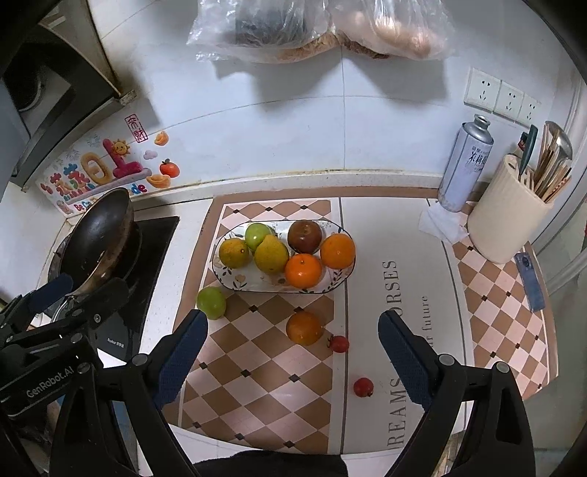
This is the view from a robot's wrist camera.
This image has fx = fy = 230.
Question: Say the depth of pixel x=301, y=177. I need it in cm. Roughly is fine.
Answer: 52 centimeters

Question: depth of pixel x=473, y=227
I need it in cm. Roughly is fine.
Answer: 39 centimeters

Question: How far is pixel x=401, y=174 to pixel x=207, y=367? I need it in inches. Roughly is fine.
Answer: 23 inches

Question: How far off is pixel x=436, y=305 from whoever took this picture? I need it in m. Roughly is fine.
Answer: 0.35 meters

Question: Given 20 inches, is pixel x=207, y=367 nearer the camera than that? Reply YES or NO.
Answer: YES

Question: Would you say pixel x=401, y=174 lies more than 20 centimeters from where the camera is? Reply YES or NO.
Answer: YES

